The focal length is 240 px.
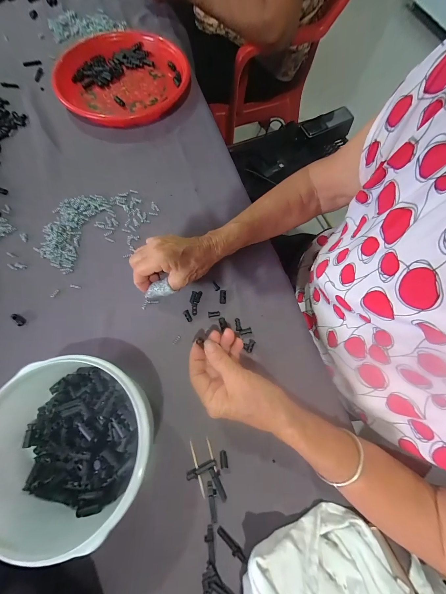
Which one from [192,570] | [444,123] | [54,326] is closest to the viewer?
[444,123]

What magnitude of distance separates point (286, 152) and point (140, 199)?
42.2 centimetres

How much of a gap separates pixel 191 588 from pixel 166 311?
0.300 metres

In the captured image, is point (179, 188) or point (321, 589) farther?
point (179, 188)

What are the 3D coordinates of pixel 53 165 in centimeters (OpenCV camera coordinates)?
(-29.0, -22.6, 41.0)

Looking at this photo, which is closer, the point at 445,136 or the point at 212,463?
the point at 445,136

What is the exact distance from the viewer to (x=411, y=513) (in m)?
0.229

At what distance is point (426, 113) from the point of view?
183mm

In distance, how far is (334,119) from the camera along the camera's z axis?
2.003 feet

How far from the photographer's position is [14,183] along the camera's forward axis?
0.404 meters

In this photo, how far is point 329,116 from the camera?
61.2 centimetres

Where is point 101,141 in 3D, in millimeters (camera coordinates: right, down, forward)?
(-218, -280, 431)

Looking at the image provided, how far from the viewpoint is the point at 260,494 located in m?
0.272

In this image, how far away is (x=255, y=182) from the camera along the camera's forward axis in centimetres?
57.2

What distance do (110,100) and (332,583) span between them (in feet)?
2.502

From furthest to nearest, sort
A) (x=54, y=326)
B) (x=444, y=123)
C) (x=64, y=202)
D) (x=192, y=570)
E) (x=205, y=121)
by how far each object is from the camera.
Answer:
(x=205, y=121) > (x=64, y=202) > (x=54, y=326) > (x=192, y=570) > (x=444, y=123)

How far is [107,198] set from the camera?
0.396m

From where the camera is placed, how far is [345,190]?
30.4 centimetres

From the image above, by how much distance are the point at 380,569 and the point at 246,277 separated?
1.121 ft

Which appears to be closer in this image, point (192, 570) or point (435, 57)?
point (435, 57)

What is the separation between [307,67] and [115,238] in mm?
774

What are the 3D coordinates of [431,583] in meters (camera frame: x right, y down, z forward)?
(0.220, 0.303, 0.253)

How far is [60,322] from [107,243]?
0.133m
